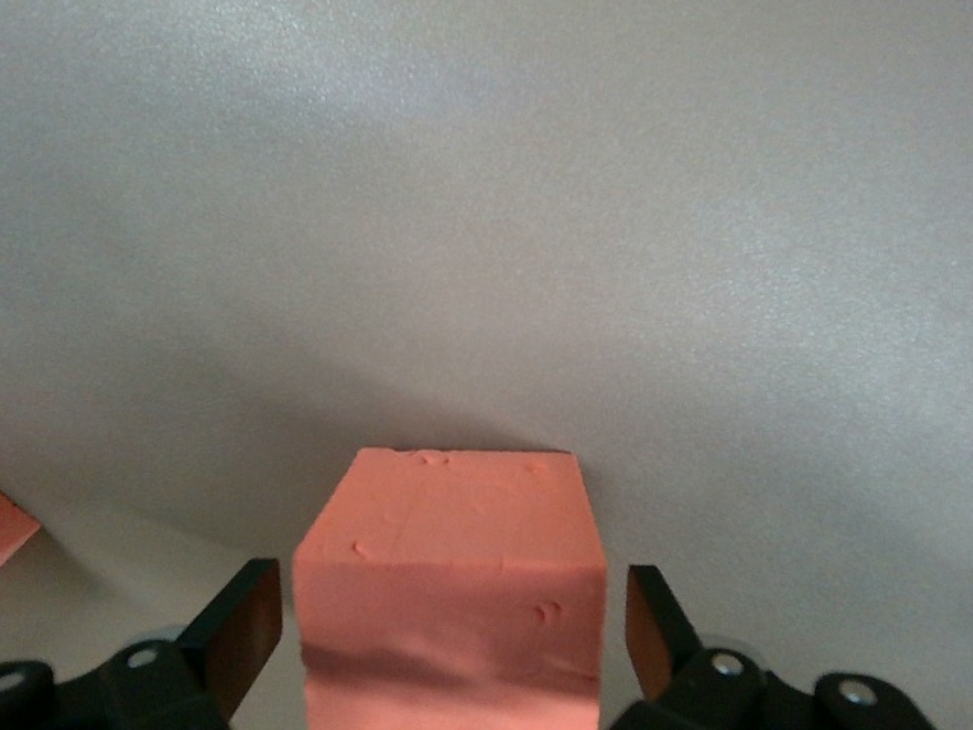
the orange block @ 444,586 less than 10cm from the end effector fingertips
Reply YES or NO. YES
